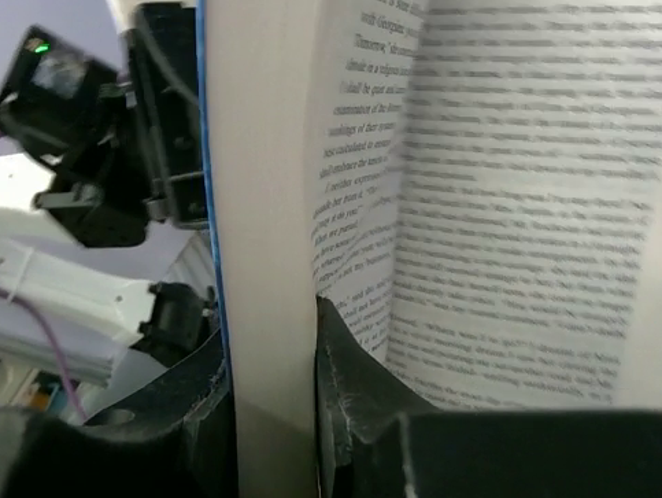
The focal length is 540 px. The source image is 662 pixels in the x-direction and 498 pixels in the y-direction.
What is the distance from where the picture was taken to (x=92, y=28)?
2.306 feet

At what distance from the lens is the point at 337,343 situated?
4.12 inches

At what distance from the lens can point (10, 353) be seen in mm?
768

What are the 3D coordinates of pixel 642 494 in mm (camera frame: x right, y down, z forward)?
(18, 14, 32)

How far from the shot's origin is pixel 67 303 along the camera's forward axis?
56.4cm

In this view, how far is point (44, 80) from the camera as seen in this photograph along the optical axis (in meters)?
0.28

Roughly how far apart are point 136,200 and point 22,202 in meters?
0.10

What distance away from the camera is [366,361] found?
0.10 m

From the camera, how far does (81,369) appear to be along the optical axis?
0.84m

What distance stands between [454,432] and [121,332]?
614 mm

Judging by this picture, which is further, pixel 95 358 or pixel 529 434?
pixel 95 358

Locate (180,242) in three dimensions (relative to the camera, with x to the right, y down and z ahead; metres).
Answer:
(-0.257, -0.012, 0.911)

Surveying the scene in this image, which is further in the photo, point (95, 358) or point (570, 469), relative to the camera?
point (95, 358)

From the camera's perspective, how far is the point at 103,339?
85.2 cm

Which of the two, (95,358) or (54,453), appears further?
(95,358)

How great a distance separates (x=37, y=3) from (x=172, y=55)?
1.903ft

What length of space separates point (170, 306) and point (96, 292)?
0.08 m

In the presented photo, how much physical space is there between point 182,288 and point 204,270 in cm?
20.3

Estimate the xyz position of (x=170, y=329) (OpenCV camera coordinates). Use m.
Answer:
(-0.177, 0.089, 0.591)

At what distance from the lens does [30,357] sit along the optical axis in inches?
31.06

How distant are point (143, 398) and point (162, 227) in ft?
2.76
